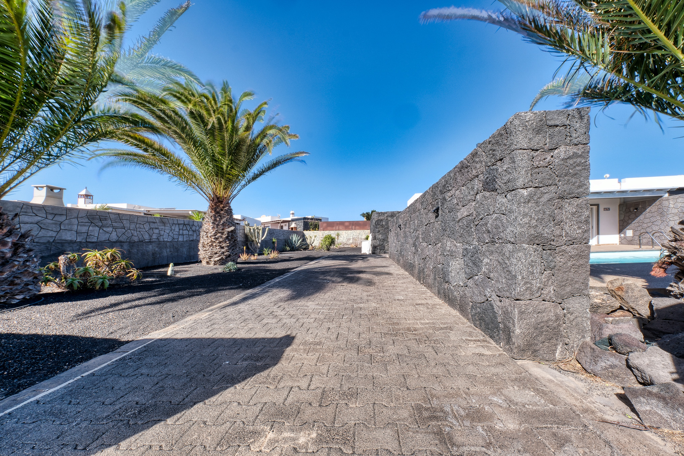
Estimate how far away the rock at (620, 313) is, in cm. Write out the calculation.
Edges: (607, 314), (632, 314)
Actual size: about 26.1 cm
Apparent size = 632 - 607 = 25 px
Focal length: about 260 px
Distance from the camera = focal length * actual size / apparent size = 260 * 26.1 / 25 = 271.4 cm
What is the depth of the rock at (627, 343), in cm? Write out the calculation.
Edges: (611, 345), (646, 345)
Actual size: about 28.4 cm
Apparent size = 646 - 611 = 35 px
Distance from the camera = focal length * actual size / apparent size = 260 * 28.4 / 35 = 211.0 cm
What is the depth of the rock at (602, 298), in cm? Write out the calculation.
Edges: (589, 304), (620, 304)
Actual size: about 32.7 cm
Apparent size = 620 - 589 = 31 px
Distance from the camera = focal length * actual size / apparent size = 260 * 32.7 / 31 = 274.3 cm
